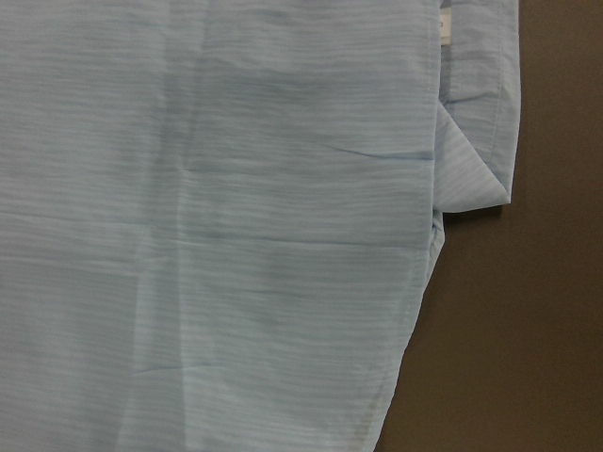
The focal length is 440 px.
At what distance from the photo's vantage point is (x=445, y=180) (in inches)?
9.88

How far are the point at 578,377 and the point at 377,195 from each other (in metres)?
0.15

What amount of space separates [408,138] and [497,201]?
63 mm

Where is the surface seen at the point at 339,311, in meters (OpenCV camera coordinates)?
(0.022, 0.052, 0.262)

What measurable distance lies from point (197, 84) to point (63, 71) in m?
0.10

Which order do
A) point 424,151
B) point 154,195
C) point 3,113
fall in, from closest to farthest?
point 424,151, point 154,195, point 3,113

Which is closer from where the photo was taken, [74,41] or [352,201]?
[352,201]

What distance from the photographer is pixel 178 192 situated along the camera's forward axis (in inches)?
11.04

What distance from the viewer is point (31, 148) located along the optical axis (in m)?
0.30

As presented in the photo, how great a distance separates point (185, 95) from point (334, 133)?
0.10m

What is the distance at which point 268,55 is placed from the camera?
284 millimetres

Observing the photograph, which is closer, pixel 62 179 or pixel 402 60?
pixel 402 60

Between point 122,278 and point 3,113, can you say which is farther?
point 3,113

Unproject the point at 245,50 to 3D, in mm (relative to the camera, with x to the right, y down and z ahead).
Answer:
(-38, -114, 285)

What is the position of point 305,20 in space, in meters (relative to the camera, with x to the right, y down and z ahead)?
(0.002, -0.133, 0.283)

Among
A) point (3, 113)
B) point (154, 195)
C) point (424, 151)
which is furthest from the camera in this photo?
point (3, 113)

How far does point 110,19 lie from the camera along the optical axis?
0.30 m

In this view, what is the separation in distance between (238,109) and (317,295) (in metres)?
0.13

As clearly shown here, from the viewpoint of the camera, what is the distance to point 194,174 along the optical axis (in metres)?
0.28

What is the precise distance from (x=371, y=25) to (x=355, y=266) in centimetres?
15.3

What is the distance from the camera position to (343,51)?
0.912 feet

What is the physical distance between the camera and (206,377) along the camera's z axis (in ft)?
0.87

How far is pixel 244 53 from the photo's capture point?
28.5 cm
